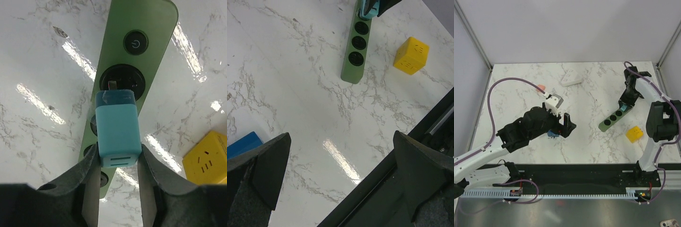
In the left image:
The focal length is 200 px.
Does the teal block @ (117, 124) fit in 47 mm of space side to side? Yes
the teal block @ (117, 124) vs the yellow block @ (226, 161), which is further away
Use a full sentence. Between the teal block @ (117, 124) and the yellow block @ (226, 161), the more distant from the lens is the yellow block.
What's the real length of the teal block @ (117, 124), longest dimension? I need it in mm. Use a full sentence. In real life, the teal block @ (117, 124) is about 54 mm long.
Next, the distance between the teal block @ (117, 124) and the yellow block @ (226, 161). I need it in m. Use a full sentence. The actual distance between the teal block @ (117, 124) and the yellow block @ (226, 161) is close to 0.130 m.
